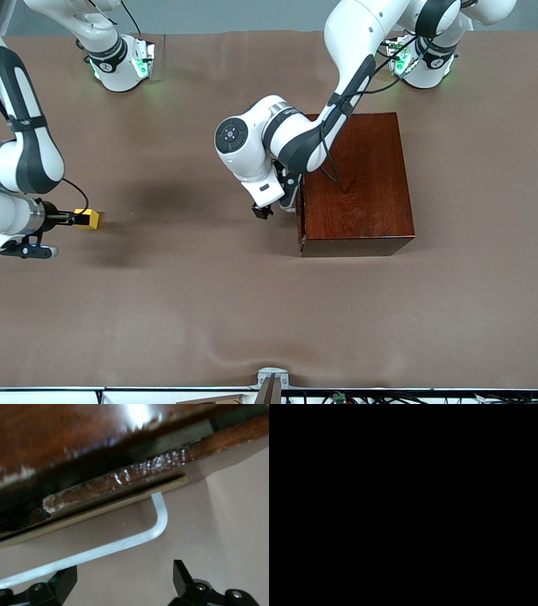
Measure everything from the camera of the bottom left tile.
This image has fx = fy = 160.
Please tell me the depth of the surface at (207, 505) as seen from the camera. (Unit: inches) 10.2
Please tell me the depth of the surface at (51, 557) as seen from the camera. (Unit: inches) 11.0
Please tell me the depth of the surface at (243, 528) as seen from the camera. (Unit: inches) 9.9
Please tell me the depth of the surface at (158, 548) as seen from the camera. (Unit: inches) 10.3
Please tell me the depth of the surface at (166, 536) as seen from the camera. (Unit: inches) 10.4
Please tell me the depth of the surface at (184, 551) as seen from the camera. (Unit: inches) 10.2
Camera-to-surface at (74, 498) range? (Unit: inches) 3.3
